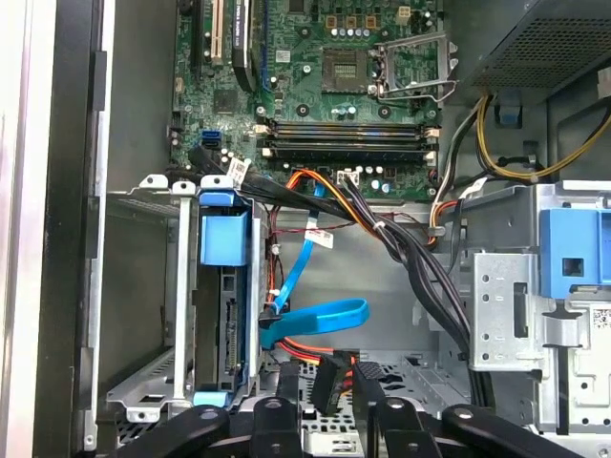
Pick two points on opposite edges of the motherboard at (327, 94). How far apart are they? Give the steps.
Physical size ≈ 24.1 cm
Endpoints: (175, 84), (438, 102)
Size in the image = √((438 − 175)² + (102 − 84)²) = 264 px
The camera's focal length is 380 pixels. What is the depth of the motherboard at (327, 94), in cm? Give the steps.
Depth = focal length × physical size / size in the image = 380 × 24.1 / 264 = 34.7 cm
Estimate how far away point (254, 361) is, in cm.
20.8
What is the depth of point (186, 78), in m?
0.348
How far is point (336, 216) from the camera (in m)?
0.294
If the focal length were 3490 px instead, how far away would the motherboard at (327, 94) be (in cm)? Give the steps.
Depth = focal length × physical size / size in the image = 3490 × 24.1 / 264 = 318.6 cm
